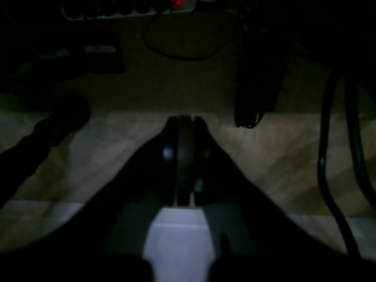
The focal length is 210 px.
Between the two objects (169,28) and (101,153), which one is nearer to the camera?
(169,28)

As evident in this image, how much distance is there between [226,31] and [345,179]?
0.78 metres

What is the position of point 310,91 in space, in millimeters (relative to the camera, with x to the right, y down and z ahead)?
(378, -154, 670)

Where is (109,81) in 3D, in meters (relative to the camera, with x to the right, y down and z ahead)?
(-0.250, -0.188, 0.666)

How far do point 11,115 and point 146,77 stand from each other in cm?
55.3

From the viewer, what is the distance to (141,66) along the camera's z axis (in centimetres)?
63.4

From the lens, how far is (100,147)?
0.83 m

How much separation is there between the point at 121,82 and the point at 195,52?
0.25 metres

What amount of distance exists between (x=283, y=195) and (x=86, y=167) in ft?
2.86

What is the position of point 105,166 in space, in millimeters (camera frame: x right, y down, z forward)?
(-356, 112, 900)

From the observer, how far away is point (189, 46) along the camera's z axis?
0.59 metres

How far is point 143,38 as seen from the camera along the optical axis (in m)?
0.58

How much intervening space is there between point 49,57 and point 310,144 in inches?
35.68

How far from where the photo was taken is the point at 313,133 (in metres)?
0.76

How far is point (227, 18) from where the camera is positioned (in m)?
0.55

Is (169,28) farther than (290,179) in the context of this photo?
No

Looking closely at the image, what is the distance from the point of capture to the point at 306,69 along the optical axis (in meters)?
0.63

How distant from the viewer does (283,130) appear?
75.8 cm

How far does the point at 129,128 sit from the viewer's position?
77.3cm

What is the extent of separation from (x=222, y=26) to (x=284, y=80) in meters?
0.24
